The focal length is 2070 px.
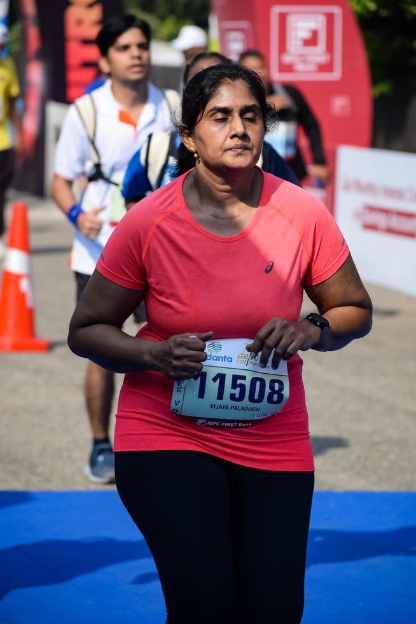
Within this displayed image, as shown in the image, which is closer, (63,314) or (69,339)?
(69,339)

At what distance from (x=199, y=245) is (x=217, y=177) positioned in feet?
0.91

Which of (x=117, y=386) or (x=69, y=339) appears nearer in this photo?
(x=69, y=339)

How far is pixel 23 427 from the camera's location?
1243cm

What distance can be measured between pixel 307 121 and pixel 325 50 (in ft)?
46.7

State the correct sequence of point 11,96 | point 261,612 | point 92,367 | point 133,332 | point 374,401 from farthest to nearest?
point 11,96 → point 133,332 → point 374,401 → point 92,367 → point 261,612

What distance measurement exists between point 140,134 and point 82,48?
24.3 m

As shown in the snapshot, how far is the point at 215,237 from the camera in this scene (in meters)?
5.47

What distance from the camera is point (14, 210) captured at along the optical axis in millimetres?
15850

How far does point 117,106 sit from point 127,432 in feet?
16.4

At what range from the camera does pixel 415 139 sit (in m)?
44.3

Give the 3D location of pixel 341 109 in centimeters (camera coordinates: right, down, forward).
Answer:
(200, -303, 3116)

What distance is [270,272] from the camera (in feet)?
18.0

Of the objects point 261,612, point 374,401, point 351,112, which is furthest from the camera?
point 351,112

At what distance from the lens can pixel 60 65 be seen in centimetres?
3493

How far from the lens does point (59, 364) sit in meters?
15.5

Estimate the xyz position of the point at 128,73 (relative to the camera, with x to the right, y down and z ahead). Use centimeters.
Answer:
(-39, -118, 1027)

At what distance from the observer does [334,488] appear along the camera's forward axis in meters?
10.6

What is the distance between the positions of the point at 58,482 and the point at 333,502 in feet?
5.24

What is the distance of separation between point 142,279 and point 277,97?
10445mm

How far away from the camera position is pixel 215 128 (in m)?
5.56

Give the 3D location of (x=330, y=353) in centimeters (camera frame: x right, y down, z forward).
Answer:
(97, 33, 1646)

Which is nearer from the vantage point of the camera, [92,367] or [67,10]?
[92,367]
